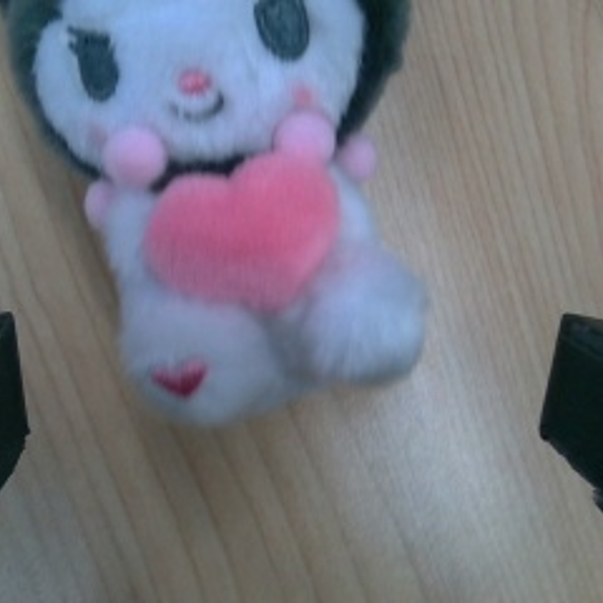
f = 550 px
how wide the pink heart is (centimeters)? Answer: 2.1
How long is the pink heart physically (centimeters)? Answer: 3.0
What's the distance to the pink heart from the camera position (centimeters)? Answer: 8.2
